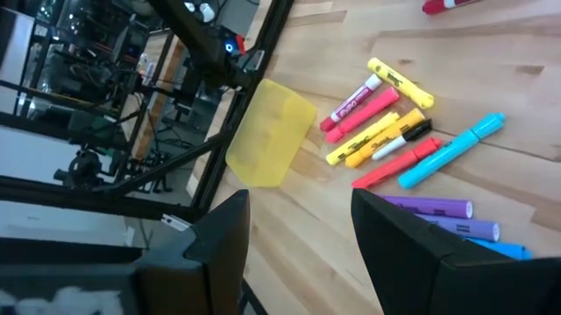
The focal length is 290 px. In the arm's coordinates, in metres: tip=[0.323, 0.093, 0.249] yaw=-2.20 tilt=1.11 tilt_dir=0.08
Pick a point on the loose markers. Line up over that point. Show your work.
Loose markers: pixel (395, 139)
Where the gripper would land: (515, 243)
Gap right in the picture: about -0.091 m
Gap up in the picture: about 0.134 m
Picture right, in the arm's axes = (cos(yaw), sin(yaw)) = (cos(-2.20), sin(-2.20)) = (-0.589, -0.808)
Picture up, in the arm's axes = (-sin(yaw), cos(yaw)) = (0.808, -0.589)
Move = gap right * picture right + gap up * picture up = -0.091 * (-0.589, -0.808) + 0.134 * (0.808, -0.589) = (0.162, -0.005) m
New position = tip + move = (0.323, 0.093) + (0.162, -0.005) = (0.485, 0.088) m
Distance to move = sqrt(0.162^2 + (-0.005)^2) = 0.162 m
Lined up before the move (within 0.02 m)? 0.162 >= 0.02, so no
